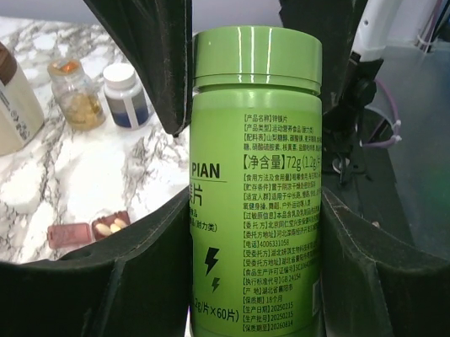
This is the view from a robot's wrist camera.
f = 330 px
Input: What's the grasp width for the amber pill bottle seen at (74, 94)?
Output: 5.2 centimeters
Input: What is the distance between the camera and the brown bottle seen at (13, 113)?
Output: 41.0 centimeters
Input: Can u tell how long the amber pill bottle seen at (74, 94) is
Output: 10.1 centimeters
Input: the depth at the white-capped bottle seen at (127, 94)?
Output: 43.9 centimeters
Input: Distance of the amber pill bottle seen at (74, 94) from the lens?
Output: 43.4 centimeters
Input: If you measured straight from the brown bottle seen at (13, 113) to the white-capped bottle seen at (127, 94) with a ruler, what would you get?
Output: 13.9 centimeters
